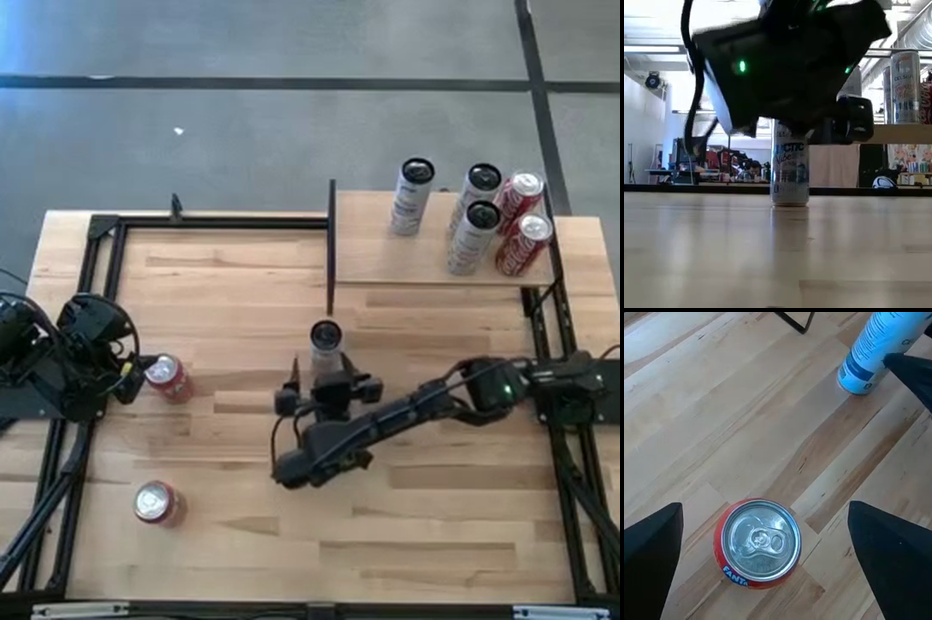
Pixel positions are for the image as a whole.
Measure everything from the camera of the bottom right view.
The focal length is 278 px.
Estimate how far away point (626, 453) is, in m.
0.328
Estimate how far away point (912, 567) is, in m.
0.071
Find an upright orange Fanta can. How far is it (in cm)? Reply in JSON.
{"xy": [757, 543], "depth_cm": 18.6}
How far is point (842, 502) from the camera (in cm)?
33.0
